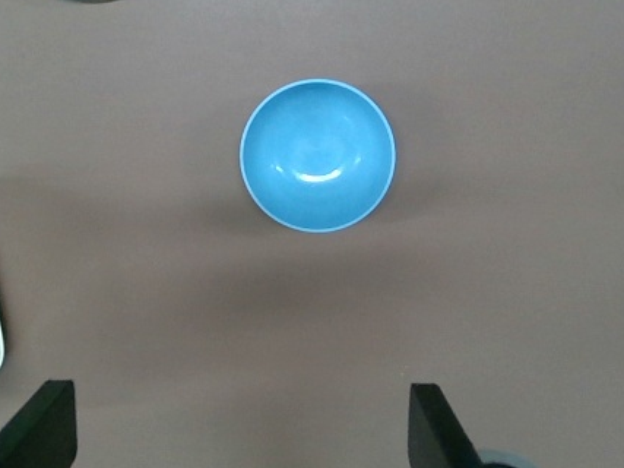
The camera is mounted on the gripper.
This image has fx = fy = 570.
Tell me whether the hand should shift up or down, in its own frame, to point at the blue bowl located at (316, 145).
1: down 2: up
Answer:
2
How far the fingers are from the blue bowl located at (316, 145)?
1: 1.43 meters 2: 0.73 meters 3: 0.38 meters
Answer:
3
